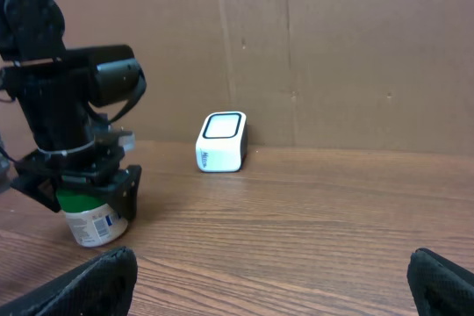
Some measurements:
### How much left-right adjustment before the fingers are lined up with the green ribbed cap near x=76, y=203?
I'd say 0.254 metres left.

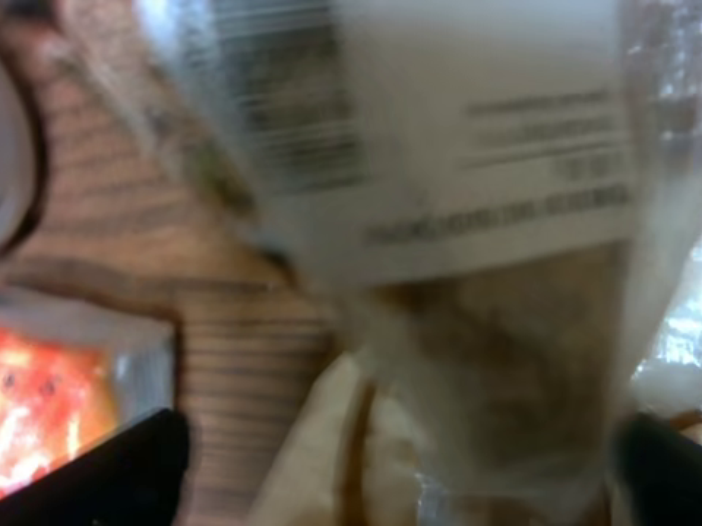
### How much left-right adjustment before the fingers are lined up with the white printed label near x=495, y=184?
I'd say 0.016 metres right.

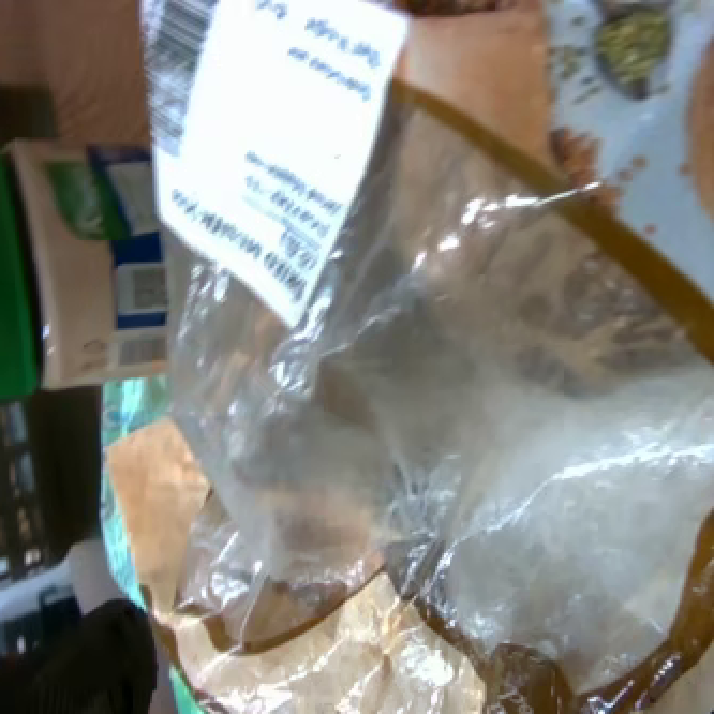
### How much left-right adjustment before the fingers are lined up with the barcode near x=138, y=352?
I'd say 0.075 metres left.

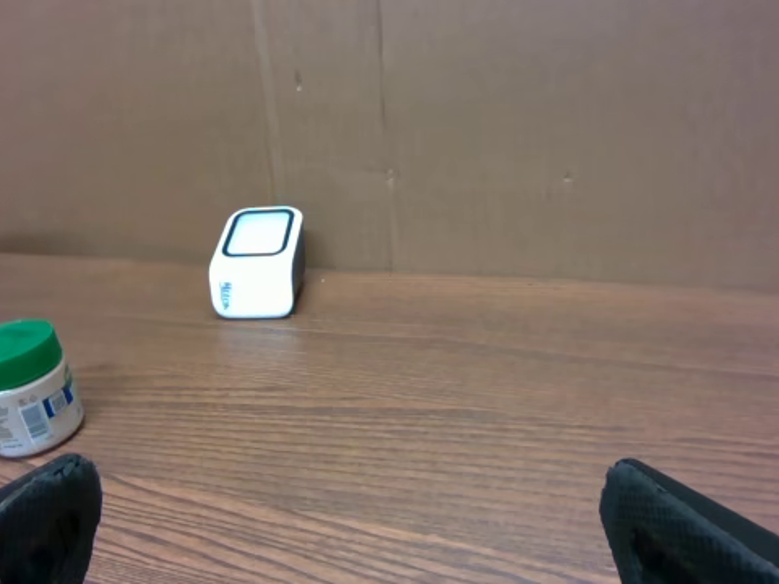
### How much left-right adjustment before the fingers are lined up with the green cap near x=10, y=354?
I'd say 0.243 metres left.

